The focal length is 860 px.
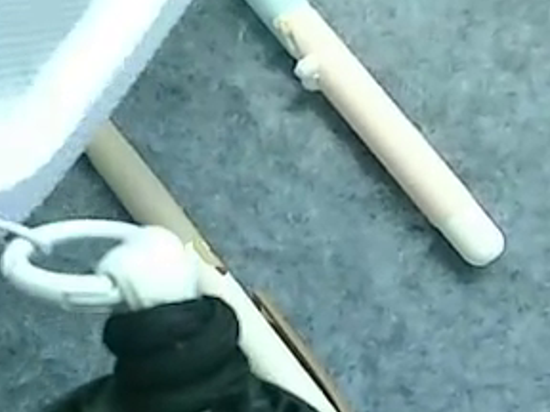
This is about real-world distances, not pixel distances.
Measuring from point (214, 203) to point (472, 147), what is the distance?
6.9cm

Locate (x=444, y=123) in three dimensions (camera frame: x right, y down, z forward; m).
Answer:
(0.044, -0.022, 0.229)

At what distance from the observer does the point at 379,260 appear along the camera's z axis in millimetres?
222

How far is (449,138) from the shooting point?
229 millimetres

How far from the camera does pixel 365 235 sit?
0.223m

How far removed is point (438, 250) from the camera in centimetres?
22.4

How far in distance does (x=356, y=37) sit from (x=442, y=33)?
0.075 feet

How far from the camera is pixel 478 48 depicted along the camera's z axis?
0.233m

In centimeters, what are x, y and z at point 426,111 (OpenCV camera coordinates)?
(4.0, -2.5, 23.0)

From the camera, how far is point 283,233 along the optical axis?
22.2cm

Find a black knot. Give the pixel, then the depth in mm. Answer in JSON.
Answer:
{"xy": [172, 340], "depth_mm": 108}

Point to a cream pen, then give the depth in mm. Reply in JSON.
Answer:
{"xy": [367, 113], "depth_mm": 219}

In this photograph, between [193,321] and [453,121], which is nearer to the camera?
[193,321]

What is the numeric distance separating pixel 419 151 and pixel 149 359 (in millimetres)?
125

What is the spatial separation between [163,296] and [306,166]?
0.399 ft

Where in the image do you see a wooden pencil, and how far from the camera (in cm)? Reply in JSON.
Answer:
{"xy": [159, 208], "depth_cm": 21.4}

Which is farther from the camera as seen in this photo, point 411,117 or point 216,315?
point 411,117

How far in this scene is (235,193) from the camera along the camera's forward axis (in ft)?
0.732

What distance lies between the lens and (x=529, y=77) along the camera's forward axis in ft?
0.763
